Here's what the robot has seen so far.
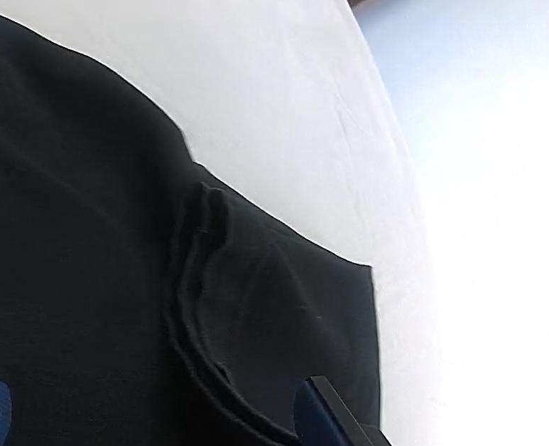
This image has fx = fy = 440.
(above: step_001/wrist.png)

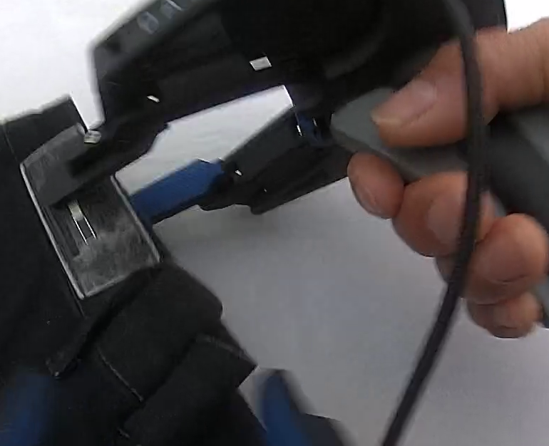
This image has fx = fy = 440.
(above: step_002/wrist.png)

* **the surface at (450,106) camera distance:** 0.3 feet
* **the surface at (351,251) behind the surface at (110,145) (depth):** 0.3 feet
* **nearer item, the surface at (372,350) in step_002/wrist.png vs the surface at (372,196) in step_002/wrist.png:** The surface at (372,196) in step_002/wrist.png
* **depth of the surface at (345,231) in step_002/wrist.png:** 0.8 feet
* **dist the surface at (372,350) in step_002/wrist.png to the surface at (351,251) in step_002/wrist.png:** 0.2 feet
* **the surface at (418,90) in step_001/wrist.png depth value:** 7.0 feet
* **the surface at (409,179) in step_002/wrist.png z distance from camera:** 0.4 feet
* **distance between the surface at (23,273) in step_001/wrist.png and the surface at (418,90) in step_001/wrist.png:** 7.5 feet
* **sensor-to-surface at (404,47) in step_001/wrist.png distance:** 7.6 feet
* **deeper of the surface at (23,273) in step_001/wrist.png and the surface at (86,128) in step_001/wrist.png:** The surface at (86,128) in step_001/wrist.png
